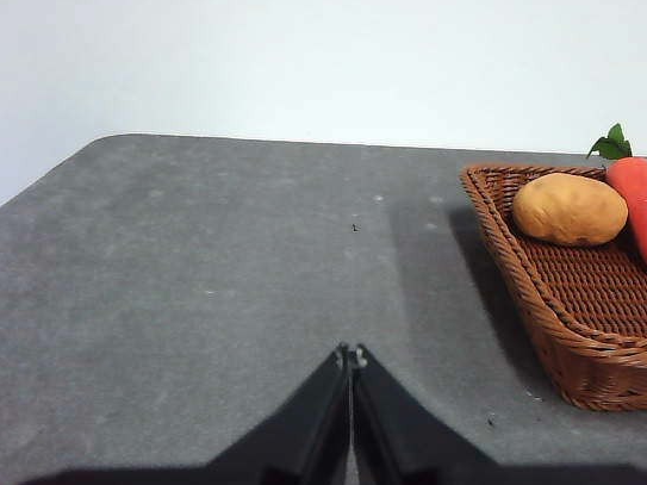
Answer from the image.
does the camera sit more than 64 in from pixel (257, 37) Nope
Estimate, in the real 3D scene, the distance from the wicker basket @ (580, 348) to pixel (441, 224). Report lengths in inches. 10.5
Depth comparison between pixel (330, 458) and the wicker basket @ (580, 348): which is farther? wicker basket @ (580, 348)
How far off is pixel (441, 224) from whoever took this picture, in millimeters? 520
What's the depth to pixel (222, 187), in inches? 23.2
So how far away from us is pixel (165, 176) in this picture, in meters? 0.617
